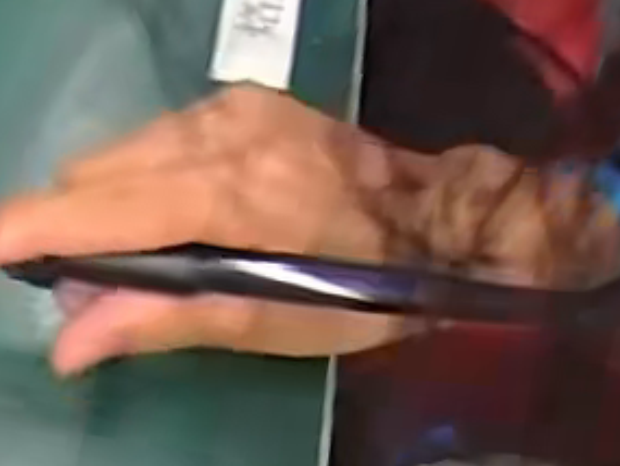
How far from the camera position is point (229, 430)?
1.265 feet

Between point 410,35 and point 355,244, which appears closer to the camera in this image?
point 355,244

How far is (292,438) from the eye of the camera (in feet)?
1.267

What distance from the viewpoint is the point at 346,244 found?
0.329 meters

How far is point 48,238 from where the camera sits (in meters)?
0.315

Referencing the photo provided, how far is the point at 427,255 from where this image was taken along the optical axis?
0.331 m

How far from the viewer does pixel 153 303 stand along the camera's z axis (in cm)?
33.1

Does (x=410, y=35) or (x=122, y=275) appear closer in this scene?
(x=122, y=275)

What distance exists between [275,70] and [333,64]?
0.069 ft

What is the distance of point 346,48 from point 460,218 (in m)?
0.127

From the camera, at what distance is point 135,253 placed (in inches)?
12.75

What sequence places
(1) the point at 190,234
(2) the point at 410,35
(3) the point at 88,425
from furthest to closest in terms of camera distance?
(2) the point at 410,35 > (3) the point at 88,425 > (1) the point at 190,234

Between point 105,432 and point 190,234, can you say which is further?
point 105,432

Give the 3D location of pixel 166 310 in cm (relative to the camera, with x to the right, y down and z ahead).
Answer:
(-3.8, 2.0, 33.2)

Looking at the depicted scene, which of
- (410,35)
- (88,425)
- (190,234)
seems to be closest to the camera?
(190,234)

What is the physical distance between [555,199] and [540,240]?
11 millimetres

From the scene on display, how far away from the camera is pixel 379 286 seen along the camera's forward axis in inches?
12.90

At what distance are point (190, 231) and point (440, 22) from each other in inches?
15.69

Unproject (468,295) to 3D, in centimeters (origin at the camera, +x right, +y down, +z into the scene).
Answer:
(4.0, 1.6, 33.1)

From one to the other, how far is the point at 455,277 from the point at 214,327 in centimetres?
6.5

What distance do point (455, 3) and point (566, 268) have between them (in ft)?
1.236

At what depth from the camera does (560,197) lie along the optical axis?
336mm

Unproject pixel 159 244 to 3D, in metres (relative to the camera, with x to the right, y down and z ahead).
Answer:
(-0.038, 0.003, 0.323)
